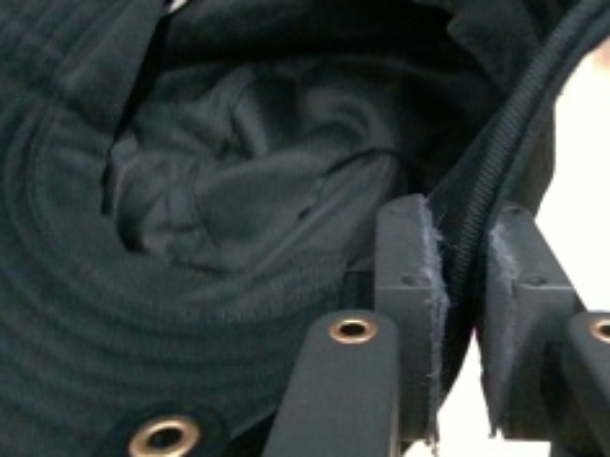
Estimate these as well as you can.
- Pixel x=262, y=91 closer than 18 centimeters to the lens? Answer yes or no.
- No
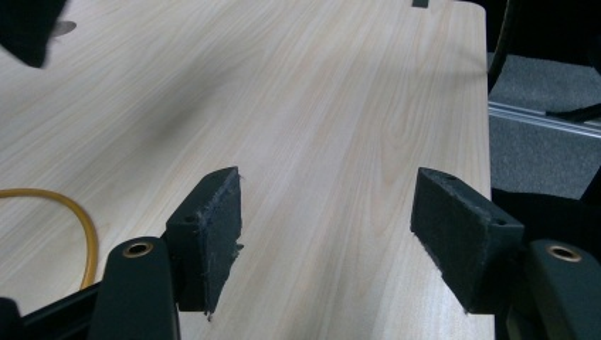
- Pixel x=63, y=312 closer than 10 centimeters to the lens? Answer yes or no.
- Yes
